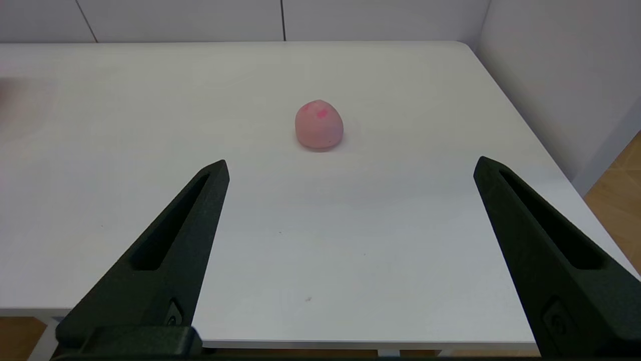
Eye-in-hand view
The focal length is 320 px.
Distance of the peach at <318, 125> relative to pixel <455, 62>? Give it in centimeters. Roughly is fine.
My estimate is 35 centimetres.

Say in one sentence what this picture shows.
A small, rounded pink object sits on a white tabletop, with two dark gripper fingers reaching in from the lower corners.

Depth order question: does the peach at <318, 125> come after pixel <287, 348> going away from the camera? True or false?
true

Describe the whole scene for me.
I'm looking down at a white table with a rounded, pinkish object on it, towards the far side. My two dark gripper fingers are open on the left and right. Behind the table are pale grey panels, and some wood-coloured floor shows at the edges.

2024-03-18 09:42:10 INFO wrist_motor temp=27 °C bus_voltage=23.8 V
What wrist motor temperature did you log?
27 °C

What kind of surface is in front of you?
It is a plain white tabletop.

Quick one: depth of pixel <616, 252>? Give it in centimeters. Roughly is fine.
Pixel <616, 252> sits about 29 centimetres away.

